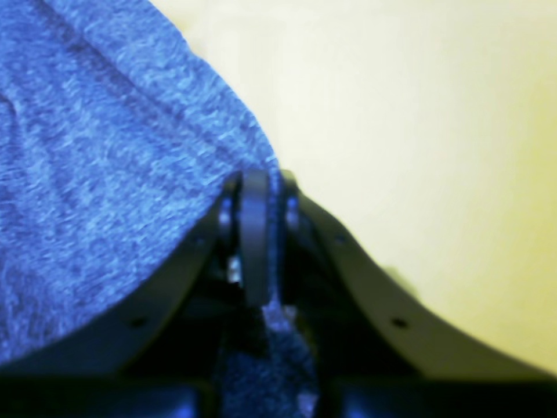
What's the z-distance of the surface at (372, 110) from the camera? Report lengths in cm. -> Somewhere near 12.6cm.
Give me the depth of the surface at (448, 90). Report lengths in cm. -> Around 12.1cm.
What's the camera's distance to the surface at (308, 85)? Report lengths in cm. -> 13.1cm.
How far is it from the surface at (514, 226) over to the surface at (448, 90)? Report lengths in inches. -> About 2.2in, straight-line.
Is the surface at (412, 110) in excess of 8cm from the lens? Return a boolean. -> True
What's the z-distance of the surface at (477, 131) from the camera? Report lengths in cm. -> Approximately 11.8cm.
